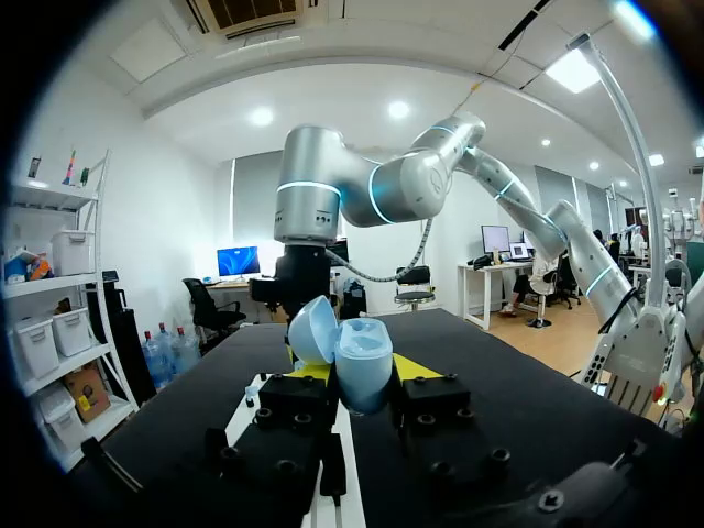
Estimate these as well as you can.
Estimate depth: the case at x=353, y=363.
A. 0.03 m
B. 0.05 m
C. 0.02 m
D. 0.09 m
D.
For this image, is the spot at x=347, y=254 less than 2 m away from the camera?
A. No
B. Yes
A.
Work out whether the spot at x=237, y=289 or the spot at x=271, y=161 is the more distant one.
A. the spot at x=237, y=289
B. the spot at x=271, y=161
B.
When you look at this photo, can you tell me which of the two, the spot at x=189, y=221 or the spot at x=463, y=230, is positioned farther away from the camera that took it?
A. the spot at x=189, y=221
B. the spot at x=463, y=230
B.
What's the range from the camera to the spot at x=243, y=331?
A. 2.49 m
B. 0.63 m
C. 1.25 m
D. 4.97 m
B.
